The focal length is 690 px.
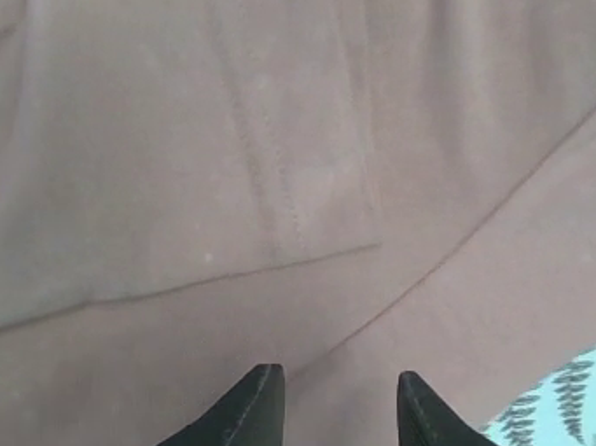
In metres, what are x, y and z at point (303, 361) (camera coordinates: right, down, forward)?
(0.002, 0.037, 0.181)

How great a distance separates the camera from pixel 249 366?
0.183 metres

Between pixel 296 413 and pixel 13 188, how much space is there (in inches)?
3.55

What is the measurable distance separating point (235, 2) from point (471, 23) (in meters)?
0.057

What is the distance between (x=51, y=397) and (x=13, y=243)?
4.3 cm

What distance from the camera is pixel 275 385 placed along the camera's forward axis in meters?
0.137

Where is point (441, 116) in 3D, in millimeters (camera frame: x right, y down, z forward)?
(36, -26, 171)

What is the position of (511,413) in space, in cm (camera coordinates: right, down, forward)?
(6.8, 6.1, 21.0)

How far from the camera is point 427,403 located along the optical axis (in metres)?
0.114

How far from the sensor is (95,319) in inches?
6.89

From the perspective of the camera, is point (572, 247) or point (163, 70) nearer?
point (163, 70)

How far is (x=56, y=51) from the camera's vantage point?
0.519ft

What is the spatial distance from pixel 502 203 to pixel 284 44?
6.9 cm

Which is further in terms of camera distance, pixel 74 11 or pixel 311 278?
pixel 311 278

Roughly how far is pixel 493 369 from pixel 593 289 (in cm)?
3.7

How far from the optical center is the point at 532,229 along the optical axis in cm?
18.4

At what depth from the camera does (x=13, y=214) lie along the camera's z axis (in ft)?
0.534

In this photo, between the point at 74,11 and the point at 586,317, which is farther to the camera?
the point at 586,317

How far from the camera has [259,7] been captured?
16.5 cm

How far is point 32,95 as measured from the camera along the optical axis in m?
0.159
